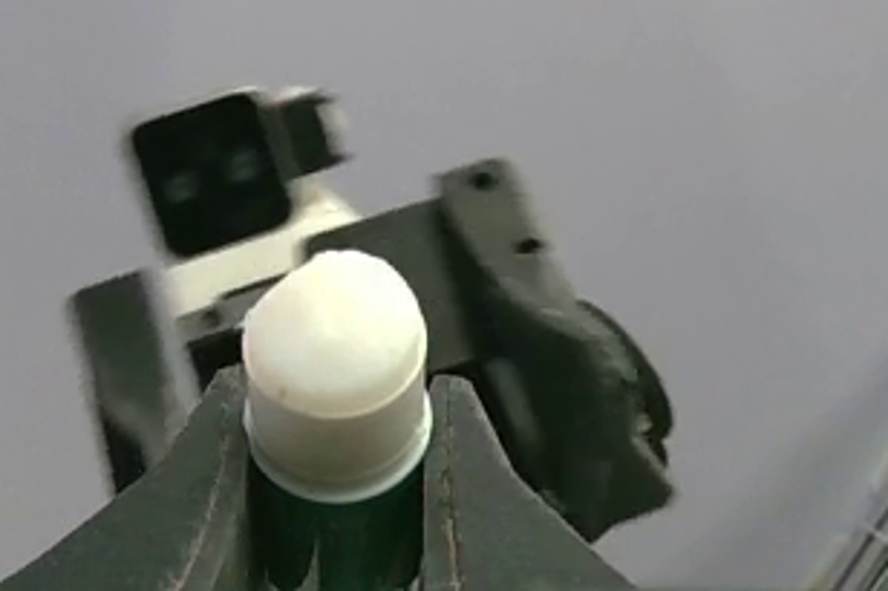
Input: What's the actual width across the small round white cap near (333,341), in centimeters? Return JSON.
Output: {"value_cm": 1.7}
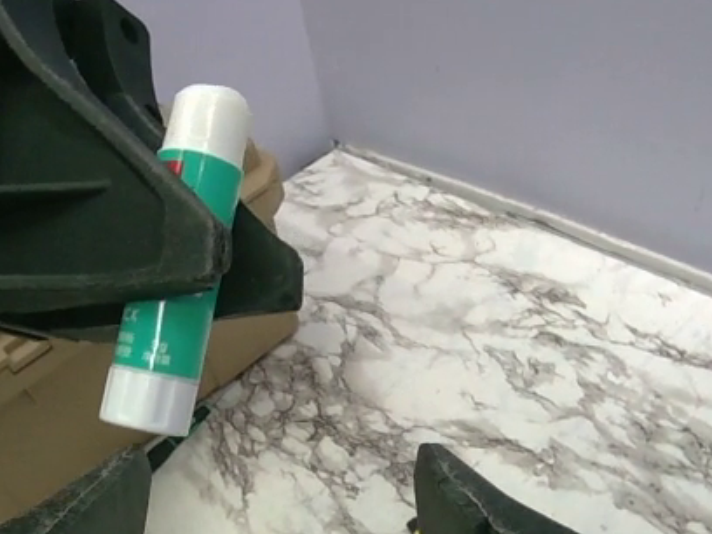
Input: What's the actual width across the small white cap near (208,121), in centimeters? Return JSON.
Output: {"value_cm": 1.7}
